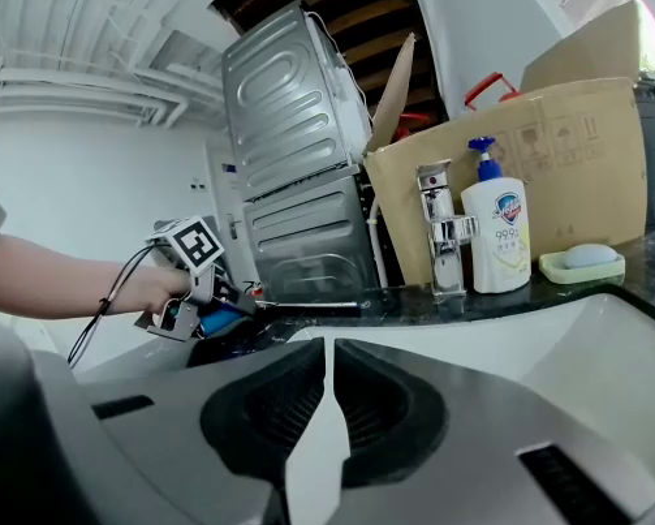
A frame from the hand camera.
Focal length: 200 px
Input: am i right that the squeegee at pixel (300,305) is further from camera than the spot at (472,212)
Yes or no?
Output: yes
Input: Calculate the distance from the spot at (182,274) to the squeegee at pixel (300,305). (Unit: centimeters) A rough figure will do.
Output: approx 20 centimeters
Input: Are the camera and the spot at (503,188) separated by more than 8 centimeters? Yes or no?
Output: yes
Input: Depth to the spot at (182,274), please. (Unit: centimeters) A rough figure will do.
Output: Its depth is about 23 centimeters.
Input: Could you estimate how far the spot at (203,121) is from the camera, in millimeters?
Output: 2024 millimeters, roughly.
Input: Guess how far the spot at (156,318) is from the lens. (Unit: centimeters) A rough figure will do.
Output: Around 21 centimeters.
